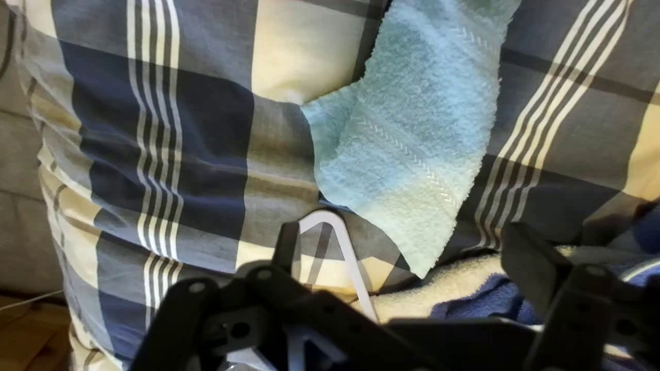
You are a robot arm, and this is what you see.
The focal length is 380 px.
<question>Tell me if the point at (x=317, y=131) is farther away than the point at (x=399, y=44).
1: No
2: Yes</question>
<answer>2</answer>
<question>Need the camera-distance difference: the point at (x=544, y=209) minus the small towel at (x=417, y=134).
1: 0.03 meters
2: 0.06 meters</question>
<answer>2</answer>
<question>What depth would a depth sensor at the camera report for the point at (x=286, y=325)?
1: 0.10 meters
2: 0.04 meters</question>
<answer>1</answer>
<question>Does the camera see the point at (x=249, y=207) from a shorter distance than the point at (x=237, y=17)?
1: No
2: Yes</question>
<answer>1</answer>
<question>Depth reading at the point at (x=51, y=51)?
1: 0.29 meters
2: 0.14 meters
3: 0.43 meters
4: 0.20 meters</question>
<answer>1</answer>
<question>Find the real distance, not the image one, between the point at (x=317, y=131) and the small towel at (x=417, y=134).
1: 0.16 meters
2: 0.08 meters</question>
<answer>2</answer>
